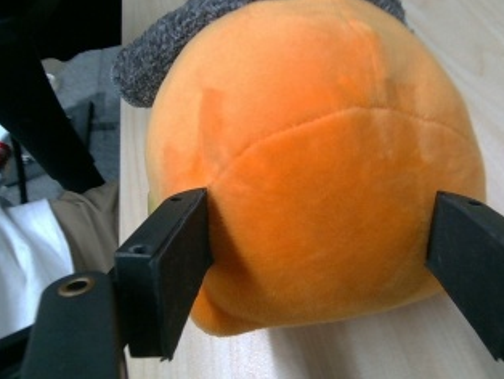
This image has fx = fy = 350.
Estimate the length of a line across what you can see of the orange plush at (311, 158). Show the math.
Physical span: about 9.4 cm
Opposite edges: (150, 180), (474, 136)
Span in pixels = sqrt((474 - 150)^2 + (180 - 136)^2) = 327 px
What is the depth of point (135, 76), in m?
0.181
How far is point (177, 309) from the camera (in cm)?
7.1
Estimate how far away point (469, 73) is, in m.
0.217
